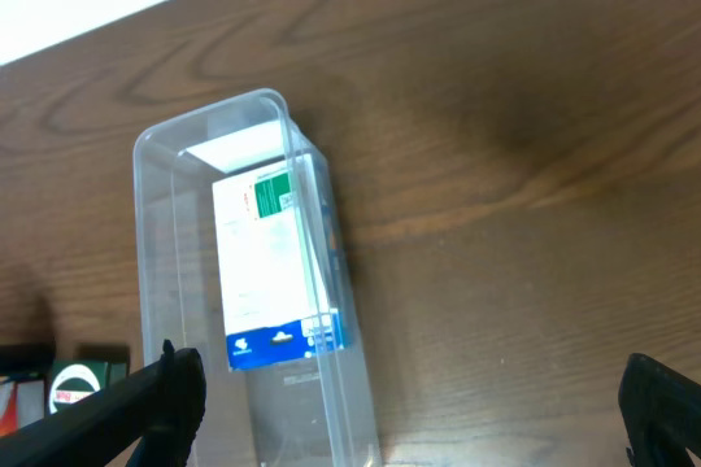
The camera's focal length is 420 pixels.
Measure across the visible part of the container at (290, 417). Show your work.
Real span ≈ 15.3 cm
Opposite edges: (142, 309), (347, 272)
Span in the image = √((347 − 142)² + (309 − 272)²) = 208 px
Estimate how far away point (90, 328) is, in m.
0.422
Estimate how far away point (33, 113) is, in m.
0.497
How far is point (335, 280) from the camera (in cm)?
34.2
